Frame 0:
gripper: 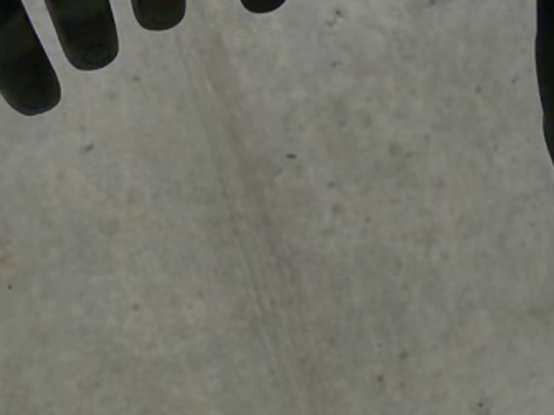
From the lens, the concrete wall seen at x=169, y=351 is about 66.8 centimeters away.
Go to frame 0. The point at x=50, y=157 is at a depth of 66.4 centimeters.
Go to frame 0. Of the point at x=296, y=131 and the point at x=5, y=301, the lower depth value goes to the point at x=5, y=301.
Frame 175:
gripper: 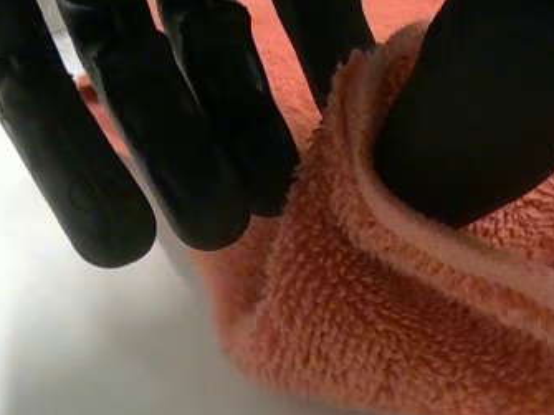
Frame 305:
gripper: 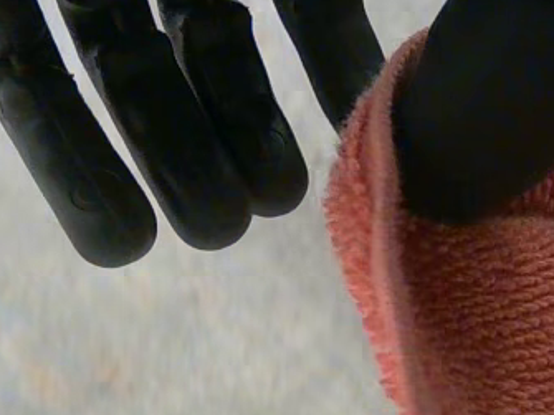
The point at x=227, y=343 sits 68.4 centimeters from the camera.
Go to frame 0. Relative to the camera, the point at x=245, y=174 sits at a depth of 71.8 centimeters.
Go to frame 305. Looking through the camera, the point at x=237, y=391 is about 67.5 centimeters away.
